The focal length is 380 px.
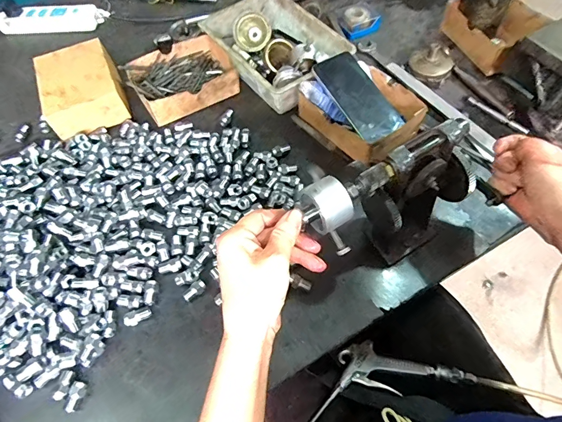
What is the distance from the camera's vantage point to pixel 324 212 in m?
0.328

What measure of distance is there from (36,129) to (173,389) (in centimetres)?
49.9

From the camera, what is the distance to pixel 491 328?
980 mm

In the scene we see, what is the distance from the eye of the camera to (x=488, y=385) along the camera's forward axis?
50.3 centimetres

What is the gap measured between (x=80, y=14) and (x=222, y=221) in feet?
1.964

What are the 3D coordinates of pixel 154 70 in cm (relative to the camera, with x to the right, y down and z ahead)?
(-22.4, -24.8, 66.2)

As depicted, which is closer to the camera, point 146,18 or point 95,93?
point 95,93

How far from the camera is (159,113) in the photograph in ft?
2.030

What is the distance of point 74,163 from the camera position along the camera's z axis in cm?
56.7

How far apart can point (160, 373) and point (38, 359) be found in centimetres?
13.4

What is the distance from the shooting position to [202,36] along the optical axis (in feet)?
2.321

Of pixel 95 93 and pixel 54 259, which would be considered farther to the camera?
pixel 95 93

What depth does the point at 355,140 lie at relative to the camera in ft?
1.808

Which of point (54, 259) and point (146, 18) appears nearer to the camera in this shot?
point (54, 259)

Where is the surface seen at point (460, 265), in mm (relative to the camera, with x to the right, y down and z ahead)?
(240, 73, 503)

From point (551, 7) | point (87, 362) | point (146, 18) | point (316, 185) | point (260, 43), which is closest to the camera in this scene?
point (316, 185)

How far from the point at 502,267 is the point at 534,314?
0.495ft

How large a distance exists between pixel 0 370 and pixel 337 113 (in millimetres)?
557

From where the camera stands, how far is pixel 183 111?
637mm

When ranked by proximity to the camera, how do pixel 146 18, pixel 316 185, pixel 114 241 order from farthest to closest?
pixel 146 18, pixel 114 241, pixel 316 185

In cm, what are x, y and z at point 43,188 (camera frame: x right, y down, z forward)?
(-31.6, -3.0, 50.1)

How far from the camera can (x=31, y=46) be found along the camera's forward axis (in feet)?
2.531

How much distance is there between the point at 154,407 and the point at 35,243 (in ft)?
0.776
